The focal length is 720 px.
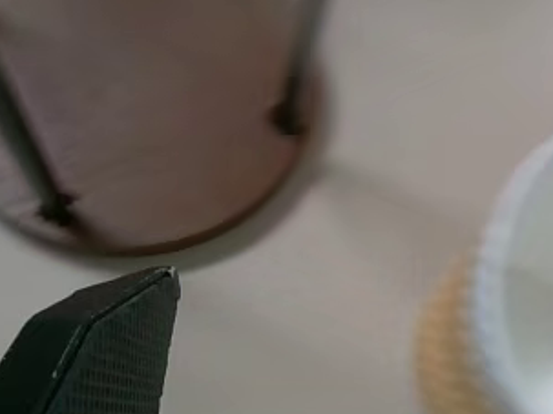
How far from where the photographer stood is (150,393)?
92mm

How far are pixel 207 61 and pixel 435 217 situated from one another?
3.13 inches

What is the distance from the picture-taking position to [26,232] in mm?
192

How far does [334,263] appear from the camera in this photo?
7.87 inches

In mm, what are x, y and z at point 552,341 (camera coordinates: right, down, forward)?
(79, 39, 198)

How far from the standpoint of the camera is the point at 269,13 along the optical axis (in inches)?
8.57

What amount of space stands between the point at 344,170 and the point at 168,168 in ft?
0.16

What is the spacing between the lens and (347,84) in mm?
217

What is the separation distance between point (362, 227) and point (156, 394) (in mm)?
118

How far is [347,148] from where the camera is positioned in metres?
0.21

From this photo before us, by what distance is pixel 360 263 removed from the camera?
20.1 centimetres

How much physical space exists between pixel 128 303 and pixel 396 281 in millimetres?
126

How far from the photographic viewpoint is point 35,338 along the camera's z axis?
7.5cm

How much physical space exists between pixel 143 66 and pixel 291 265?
0.07 metres

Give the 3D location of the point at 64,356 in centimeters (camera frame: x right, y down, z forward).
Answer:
(-2.0, 1.4, 7.1)

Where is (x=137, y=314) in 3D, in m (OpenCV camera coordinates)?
(-0.016, 0.013, 0.089)

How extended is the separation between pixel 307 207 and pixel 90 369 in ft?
0.44

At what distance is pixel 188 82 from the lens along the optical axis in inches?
8.14
